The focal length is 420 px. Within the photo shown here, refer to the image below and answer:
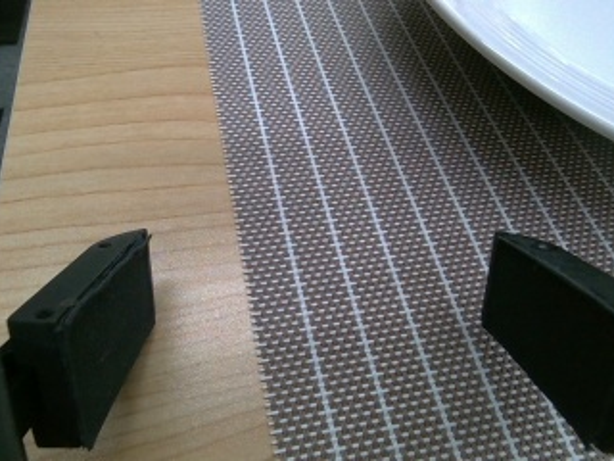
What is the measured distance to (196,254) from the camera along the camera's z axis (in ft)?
0.359

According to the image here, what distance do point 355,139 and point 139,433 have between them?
10.2 centimetres

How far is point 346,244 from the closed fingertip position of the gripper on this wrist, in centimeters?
0.9

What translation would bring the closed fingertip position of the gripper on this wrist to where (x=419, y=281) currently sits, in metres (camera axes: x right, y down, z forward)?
(0.027, 0.007, 0.001)

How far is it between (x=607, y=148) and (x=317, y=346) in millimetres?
121

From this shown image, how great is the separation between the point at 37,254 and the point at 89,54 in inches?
3.03

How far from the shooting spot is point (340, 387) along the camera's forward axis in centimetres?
9.8

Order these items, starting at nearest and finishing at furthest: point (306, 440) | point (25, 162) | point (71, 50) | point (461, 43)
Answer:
point (306, 440) < point (25, 162) < point (71, 50) < point (461, 43)

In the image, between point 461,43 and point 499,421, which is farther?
point 461,43

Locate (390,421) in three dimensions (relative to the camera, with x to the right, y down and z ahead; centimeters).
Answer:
(1.9, 4.4, 9.6)

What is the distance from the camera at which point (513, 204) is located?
5.12 inches

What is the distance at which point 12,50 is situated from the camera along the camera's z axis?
1.026 meters

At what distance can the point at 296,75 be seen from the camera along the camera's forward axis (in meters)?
0.146

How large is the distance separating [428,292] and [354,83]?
7.8 centimetres

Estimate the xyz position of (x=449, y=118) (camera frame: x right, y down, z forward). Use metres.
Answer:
(0.048, -0.038, 0.145)

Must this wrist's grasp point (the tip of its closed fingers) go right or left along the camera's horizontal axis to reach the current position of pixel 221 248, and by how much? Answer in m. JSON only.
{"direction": "left", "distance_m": 0.026}

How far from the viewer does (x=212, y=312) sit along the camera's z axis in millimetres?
103

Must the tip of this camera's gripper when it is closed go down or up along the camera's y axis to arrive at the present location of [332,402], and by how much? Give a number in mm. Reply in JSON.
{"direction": "down", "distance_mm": 33}

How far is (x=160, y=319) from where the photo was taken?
0.100 meters

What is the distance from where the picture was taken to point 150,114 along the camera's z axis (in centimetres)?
13.0

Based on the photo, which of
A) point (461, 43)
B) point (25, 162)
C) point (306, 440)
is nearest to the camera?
point (306, 440)

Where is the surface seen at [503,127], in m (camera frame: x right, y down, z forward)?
(0.067, -0.035, 0.145)

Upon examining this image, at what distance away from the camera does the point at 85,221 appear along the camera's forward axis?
0.110 metres

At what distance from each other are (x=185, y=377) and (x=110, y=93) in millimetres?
95

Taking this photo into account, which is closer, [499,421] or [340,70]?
[499,421]

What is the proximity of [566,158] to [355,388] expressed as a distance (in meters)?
0.105

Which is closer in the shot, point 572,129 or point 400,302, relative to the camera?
point 400,302
